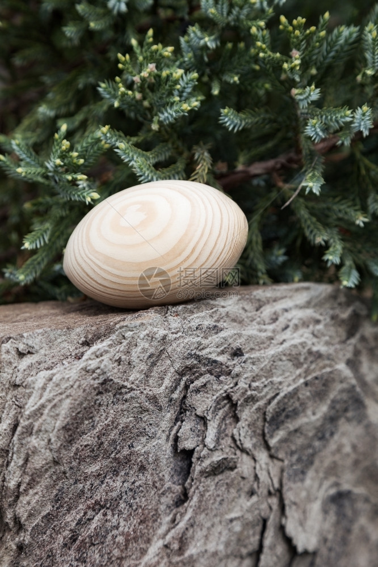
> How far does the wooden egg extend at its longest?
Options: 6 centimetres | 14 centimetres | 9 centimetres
6 centimetres
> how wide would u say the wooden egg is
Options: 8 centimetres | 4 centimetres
4 centimetres
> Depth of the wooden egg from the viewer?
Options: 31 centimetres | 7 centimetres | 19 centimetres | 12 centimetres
19 centimetres
